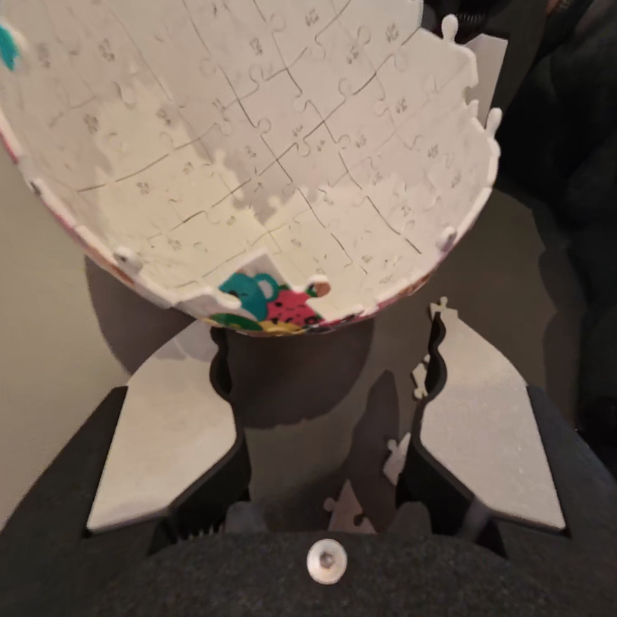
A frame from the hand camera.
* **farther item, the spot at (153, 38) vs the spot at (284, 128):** spot at (284, 128)
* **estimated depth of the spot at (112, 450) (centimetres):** 7.1
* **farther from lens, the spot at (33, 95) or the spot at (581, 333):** spot at (581, 333)
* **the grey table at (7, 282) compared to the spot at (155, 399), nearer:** spot at (155, 399)
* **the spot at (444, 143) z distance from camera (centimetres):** 11.4
